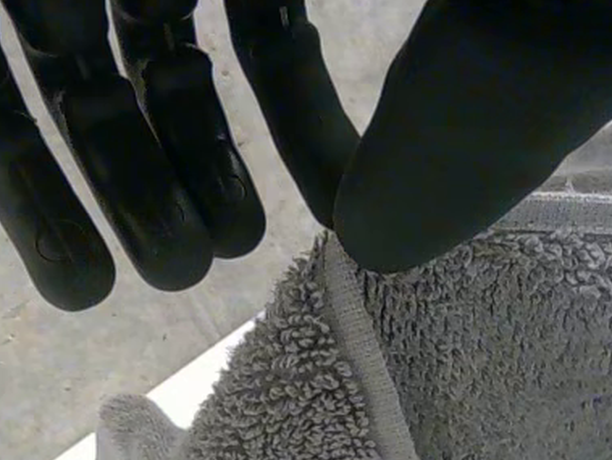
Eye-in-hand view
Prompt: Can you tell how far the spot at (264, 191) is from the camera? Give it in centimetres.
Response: 70.9 centimetres.

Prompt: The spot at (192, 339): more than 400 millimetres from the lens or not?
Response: Yes.

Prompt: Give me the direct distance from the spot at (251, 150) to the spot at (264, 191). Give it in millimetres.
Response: 46 millimetres.

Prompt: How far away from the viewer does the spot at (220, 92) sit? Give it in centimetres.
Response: 69.6 centimetres.

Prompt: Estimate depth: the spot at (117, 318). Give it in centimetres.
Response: 62.2 centimetres.

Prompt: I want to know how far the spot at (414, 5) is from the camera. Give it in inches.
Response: 32.5 inches.

